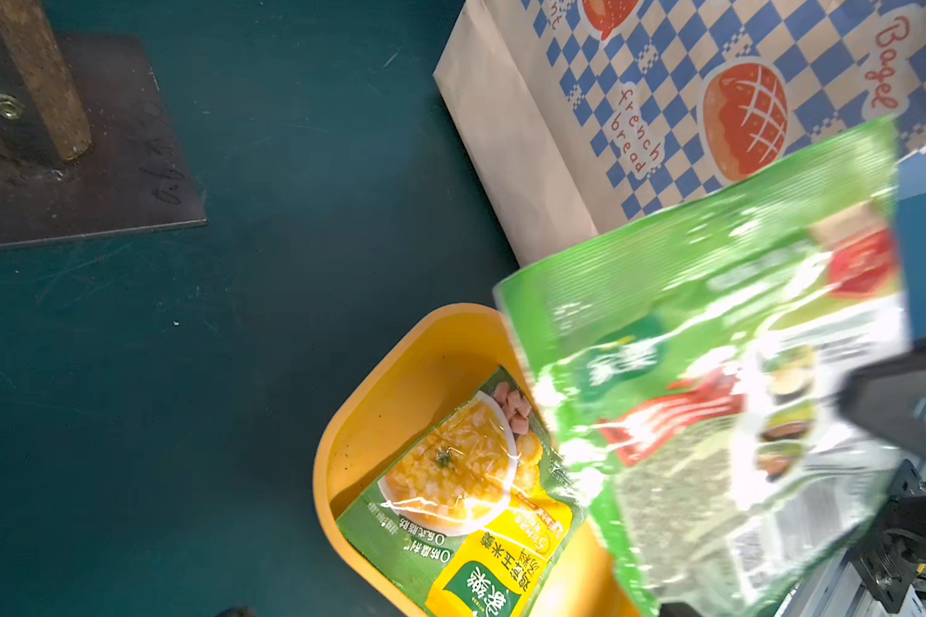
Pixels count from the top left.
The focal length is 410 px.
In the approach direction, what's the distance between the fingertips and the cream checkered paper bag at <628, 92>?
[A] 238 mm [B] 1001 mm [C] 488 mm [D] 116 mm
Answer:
A
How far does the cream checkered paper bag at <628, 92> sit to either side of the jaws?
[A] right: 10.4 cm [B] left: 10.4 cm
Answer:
A
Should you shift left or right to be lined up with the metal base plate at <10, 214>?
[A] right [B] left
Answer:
B
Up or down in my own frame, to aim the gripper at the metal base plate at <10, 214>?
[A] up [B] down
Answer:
A
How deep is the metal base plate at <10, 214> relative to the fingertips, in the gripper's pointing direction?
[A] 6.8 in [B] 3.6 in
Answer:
A
